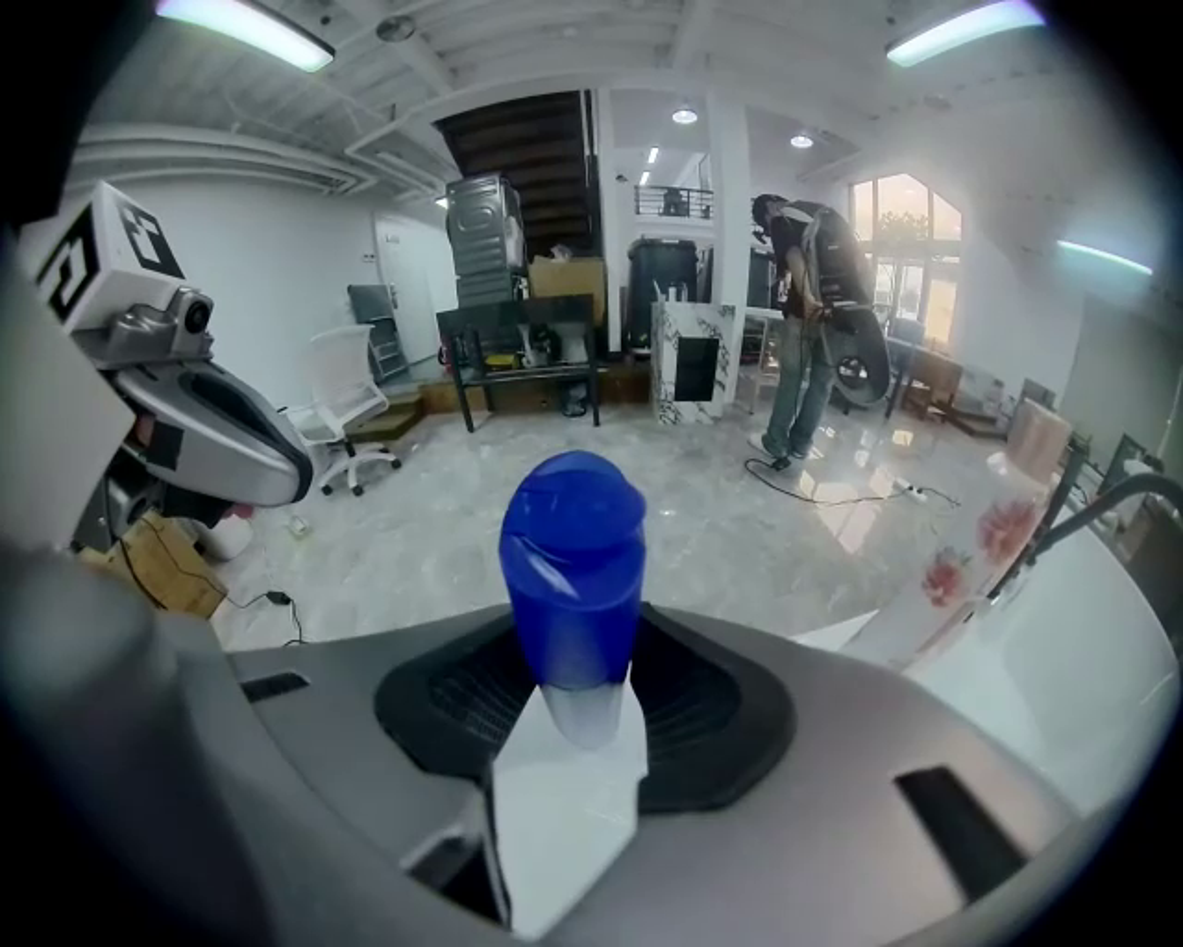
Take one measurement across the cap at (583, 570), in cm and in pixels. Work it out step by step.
True span ≈ 3.5 cm
Edge pixels: (503, 570), (642, 570)
Span in pixels = 642 - 503 = 139 px
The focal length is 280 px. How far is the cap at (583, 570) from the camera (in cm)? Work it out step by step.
Depth = focal length × true span / span in pixels = 280 × 3.5 / 139 = 7.1 cm
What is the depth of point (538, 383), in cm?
231.6
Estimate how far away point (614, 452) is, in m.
1.612
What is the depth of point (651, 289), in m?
2.060
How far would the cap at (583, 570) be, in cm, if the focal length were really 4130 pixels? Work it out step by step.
Depth = focal length × true span / span in pixels = 4130 × 3.5 / 139 = 104.0 cm
